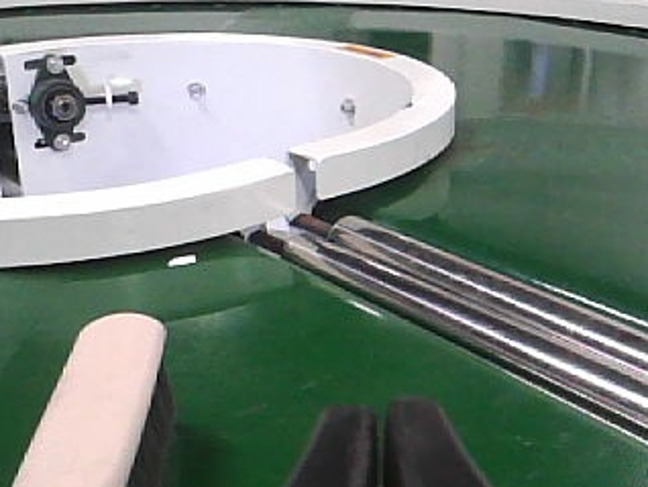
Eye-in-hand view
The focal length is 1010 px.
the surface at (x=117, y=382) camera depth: 39.5 cm
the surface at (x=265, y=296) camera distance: 59.6 cm
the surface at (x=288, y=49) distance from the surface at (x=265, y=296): 58.2 cm
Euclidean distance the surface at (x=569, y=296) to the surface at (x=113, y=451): 32.6 cm
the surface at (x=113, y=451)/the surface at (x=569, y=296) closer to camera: the surface at (x=113, y=451)
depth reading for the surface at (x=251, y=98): 114.8 cm
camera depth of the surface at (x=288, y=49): 112.2 cm
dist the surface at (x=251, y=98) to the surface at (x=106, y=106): 16.2 cm
